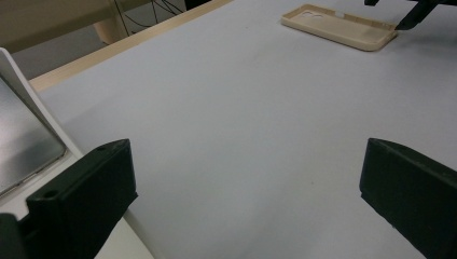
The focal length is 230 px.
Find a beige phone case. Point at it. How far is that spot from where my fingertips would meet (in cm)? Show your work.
Where the fingertips would meet: at (248, 145), depth ≈ 11.4 cm
Beige phone case: at (363, 33), depth ≈ 36.2 cm
Ahead = object depth − fingertip depth = 36.2 − 11.4 = 24.8 cm
Right of the fingertips ≈ 20.2 cm
Down from the fingertips ≈ -15.7 cm
Total distance = √(ahead² + right² + down²) = √(24.8² + 20.2² + (-15.7)²) = 35.6 cm
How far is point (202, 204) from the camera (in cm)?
19.0
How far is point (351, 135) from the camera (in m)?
0.229
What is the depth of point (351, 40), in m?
0.338
